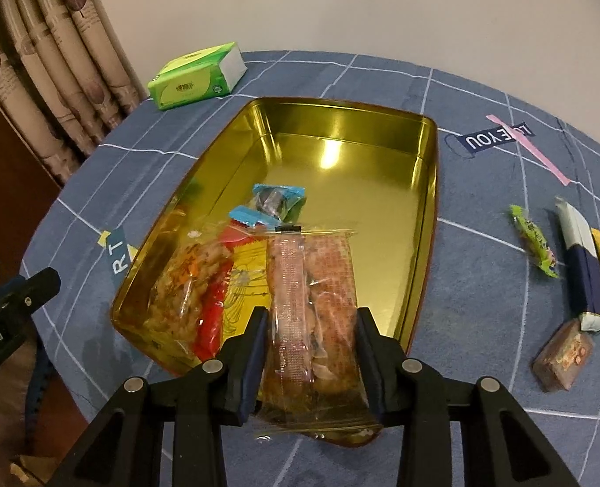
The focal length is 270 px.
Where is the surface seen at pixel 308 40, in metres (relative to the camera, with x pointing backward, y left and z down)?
(-0.381, -0.011, -0.358)

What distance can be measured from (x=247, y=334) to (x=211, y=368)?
0.020 meters

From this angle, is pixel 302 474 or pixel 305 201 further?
pixel 305 201

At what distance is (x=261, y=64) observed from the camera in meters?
0.392

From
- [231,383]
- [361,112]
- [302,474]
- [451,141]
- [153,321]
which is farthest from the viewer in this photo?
[451,141]

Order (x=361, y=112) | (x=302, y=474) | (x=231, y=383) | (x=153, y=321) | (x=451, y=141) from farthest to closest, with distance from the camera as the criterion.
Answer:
(x=451, y=141)
(x=361, y=112)
(x=153, y=321)
(x=302, y=474)
(x=231, y=383)

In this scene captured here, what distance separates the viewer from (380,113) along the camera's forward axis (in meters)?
0.206

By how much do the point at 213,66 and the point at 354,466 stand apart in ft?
1.463

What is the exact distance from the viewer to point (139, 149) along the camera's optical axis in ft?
1.059

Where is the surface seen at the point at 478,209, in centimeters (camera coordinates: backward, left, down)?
(-19.4, -15.1, -2.9)

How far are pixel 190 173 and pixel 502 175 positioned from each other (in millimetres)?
285

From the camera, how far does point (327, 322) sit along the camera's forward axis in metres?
0.102

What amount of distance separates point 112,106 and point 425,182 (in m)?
0.912

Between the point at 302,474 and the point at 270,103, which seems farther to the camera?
the point at 270,103

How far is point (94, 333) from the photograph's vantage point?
0.189 m

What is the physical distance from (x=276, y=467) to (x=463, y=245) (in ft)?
0.674

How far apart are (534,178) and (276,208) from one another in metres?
0.265

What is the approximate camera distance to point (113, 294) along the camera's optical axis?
0.207 meters

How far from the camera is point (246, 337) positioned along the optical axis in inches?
3.50

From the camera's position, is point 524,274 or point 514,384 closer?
point 514,384

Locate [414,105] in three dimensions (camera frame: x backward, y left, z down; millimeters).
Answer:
(-274, -135, -166)

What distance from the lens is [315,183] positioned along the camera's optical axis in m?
0.230

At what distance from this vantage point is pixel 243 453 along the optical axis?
132mm
